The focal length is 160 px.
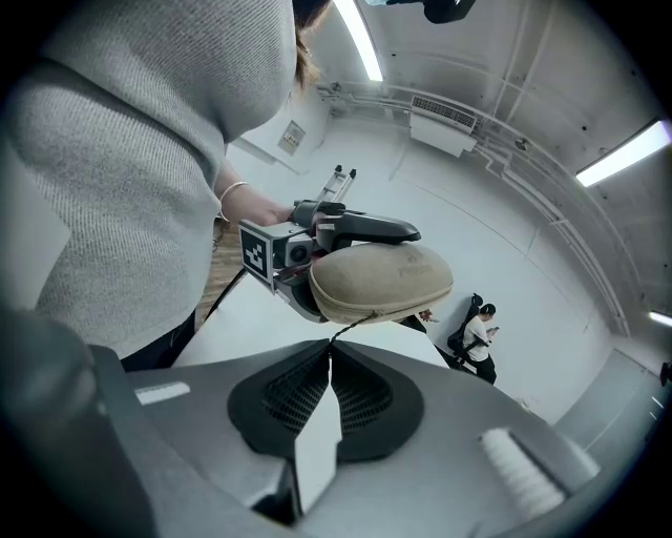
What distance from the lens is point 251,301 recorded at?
1.124 ft

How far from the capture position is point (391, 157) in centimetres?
227.5

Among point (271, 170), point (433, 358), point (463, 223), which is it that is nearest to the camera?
point (433, 358)

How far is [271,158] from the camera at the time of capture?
2369 mm

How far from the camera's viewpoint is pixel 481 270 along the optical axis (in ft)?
5.847

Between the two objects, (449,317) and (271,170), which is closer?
(449,317)

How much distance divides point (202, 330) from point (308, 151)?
350.1 centimetres

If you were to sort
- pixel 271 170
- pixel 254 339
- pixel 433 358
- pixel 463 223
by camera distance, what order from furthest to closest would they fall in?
pixel 271 170 > pixel 463 223 > pixel 433 358 > pixel 254 339

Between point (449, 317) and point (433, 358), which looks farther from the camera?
point (449, 317)

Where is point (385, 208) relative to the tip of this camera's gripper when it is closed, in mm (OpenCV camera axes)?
(847, -925, 2267)

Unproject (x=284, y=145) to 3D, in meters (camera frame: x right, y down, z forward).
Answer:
(-0.845, -2.062, 2.346)

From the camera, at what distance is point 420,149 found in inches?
81.05

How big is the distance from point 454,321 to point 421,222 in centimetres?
155.5

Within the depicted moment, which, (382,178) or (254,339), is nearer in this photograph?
(254,339)

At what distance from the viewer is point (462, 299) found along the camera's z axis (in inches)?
75.12

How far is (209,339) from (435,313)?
2631 millimetres

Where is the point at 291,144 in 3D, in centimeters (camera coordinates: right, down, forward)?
(-73.9, -214.4, 243.0)

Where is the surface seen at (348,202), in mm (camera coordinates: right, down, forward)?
(267, -1062, 2643)

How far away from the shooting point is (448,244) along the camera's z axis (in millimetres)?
1989

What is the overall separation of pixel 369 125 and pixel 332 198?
5.200 ft

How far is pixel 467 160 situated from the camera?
174.8cm

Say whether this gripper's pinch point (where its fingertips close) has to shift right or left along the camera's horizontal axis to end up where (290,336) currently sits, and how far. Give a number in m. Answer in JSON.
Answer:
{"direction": "left", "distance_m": 0.084}

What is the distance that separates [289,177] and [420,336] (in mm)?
3309

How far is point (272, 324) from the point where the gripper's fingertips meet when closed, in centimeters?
26.1

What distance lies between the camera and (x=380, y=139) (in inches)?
91.09

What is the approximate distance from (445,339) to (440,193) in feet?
7.257

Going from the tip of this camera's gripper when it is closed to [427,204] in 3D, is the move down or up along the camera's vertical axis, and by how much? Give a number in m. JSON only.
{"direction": "up", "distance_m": 0.940}
